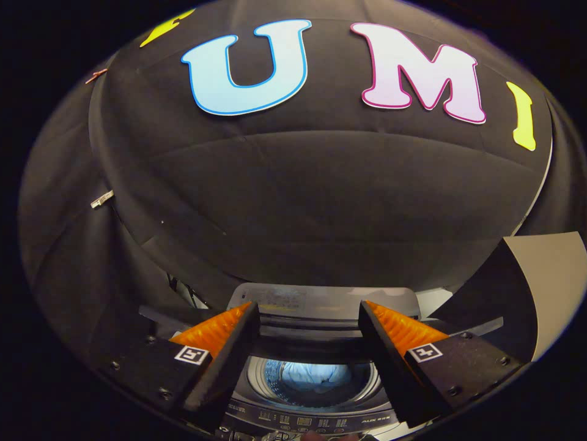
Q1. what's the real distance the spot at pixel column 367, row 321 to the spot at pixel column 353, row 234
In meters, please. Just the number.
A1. 0.479

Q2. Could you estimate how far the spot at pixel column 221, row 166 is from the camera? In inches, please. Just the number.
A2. 19.4

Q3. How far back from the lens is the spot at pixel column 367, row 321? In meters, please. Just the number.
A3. 0.119

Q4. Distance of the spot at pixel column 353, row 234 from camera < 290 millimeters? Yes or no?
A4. No.

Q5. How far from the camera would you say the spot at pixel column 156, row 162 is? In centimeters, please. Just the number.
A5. 49.7

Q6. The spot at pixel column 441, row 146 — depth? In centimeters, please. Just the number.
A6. 36.4

